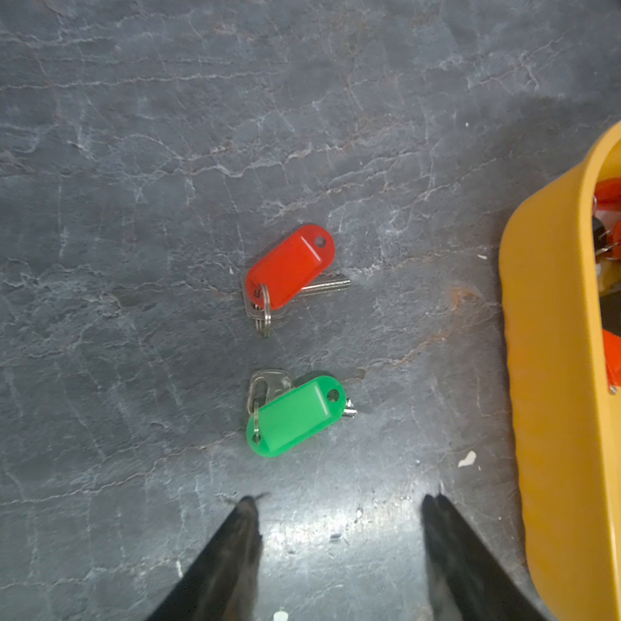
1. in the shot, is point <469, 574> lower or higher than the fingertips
Lower.
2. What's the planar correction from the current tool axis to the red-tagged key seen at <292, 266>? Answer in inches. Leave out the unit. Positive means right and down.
[-0.9, -1.3]
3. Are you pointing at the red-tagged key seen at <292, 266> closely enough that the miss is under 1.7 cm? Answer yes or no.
No.
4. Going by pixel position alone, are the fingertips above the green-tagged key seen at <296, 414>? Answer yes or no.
No.
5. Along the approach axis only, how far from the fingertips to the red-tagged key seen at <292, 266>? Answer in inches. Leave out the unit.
3.8
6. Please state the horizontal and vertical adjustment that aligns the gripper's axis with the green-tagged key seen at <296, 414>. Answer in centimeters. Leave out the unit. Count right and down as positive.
[-2.1, 2.4]
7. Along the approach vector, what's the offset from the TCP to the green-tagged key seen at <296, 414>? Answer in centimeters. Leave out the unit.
6.3
